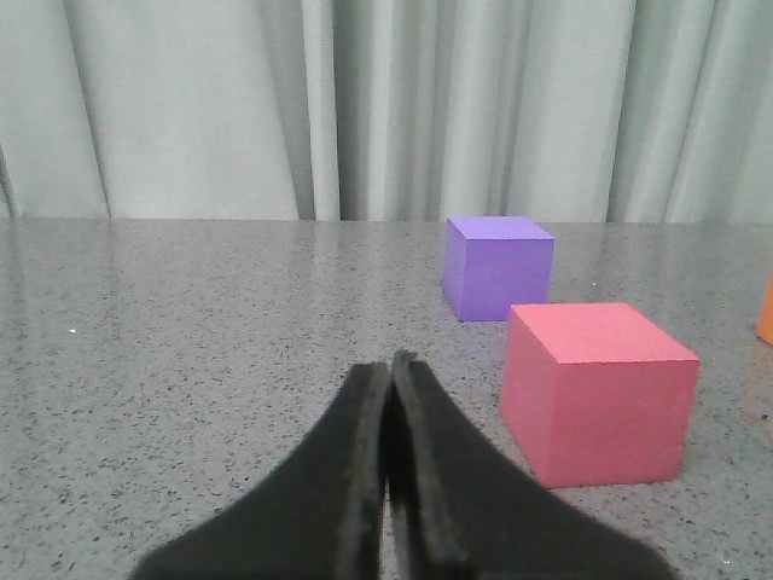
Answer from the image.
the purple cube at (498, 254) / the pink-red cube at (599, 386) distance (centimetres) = 17
